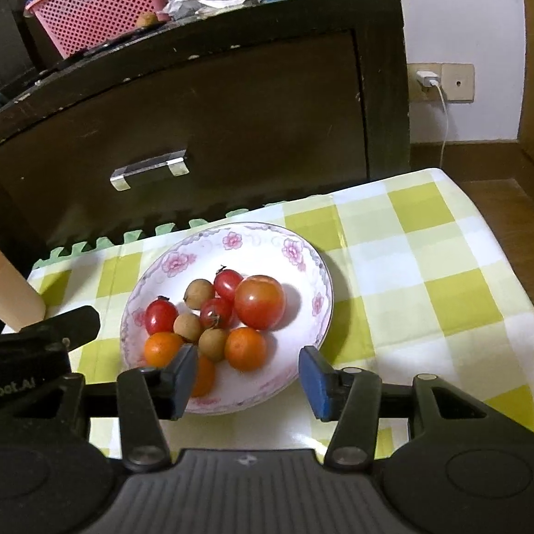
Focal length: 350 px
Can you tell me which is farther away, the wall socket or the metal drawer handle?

wall socket

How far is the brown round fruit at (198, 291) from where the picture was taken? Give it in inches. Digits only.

11.8

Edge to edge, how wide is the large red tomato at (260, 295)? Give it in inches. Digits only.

1.6

